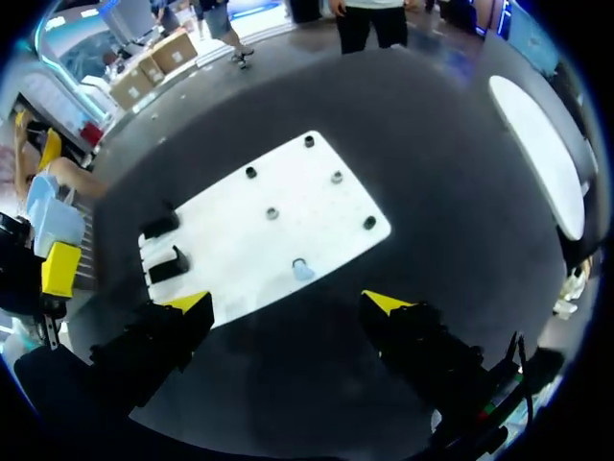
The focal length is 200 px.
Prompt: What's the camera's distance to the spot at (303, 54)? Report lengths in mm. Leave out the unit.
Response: 1487

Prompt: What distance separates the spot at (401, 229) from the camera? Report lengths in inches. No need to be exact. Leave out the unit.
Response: 8

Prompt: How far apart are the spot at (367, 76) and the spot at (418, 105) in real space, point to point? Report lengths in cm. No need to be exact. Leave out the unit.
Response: 11

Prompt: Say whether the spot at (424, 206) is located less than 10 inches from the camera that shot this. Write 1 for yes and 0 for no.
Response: 1

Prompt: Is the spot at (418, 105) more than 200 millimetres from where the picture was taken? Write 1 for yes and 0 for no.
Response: 1

